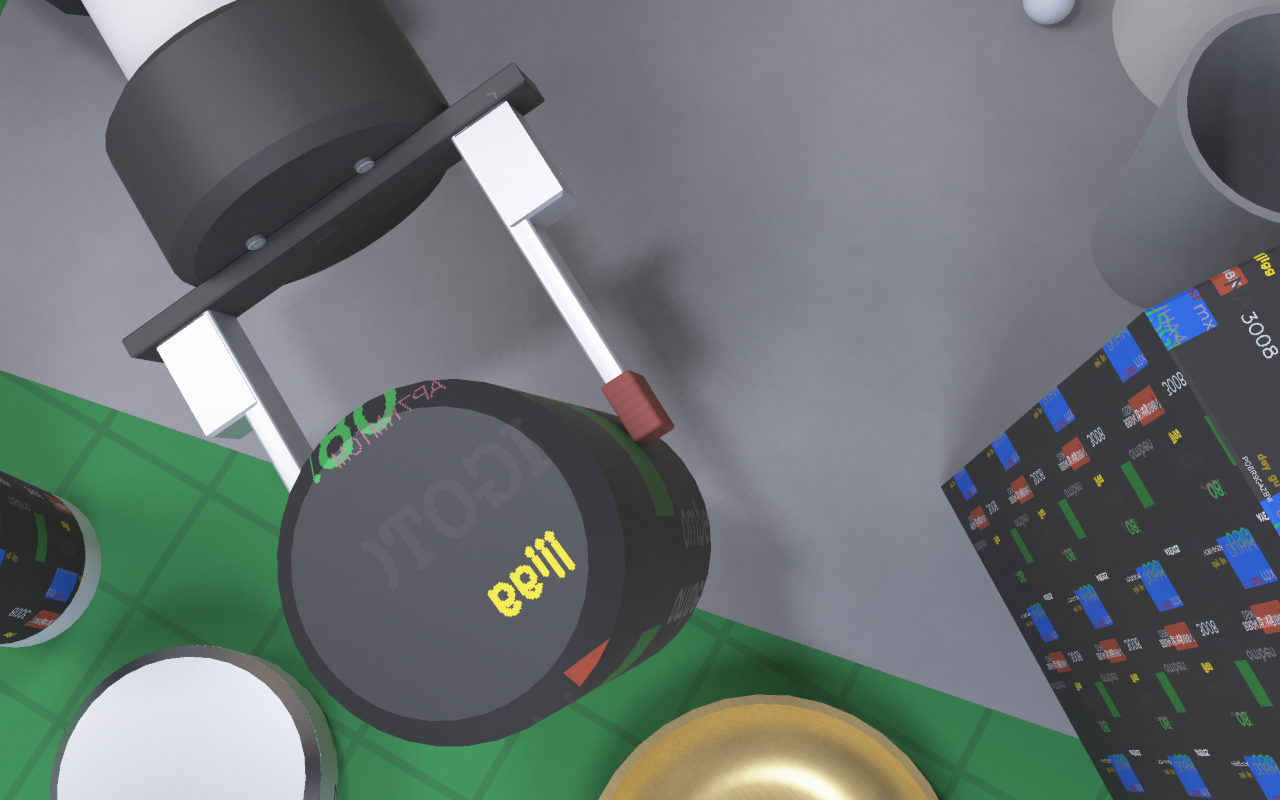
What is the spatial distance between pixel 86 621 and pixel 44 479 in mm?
53

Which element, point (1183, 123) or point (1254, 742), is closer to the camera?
point (1254, 742)

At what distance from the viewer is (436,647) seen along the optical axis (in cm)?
28.0

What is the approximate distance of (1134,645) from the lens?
0.392m

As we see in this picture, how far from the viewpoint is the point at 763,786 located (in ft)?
1.549

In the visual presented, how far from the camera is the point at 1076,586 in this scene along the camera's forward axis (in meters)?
0.414

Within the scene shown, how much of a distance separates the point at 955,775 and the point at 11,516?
1.024ft

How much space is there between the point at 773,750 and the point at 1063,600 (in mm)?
108

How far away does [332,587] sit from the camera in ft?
0.937

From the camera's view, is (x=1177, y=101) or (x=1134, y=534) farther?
(x=1177, y=101)

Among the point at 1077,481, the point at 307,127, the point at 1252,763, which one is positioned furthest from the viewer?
the point at 1077,481

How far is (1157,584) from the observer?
1.175 feet

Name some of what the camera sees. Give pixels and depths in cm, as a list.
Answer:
- jar (484, 558): 27.9 cm

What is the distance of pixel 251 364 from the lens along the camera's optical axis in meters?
0.365

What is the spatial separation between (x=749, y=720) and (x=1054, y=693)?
107mm

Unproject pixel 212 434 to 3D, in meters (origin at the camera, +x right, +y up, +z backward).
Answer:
(-0.108, -0.009, -0.359)

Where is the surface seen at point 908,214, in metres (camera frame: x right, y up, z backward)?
(0.099, 0.069, -0.524)

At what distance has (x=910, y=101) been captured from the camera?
535mm
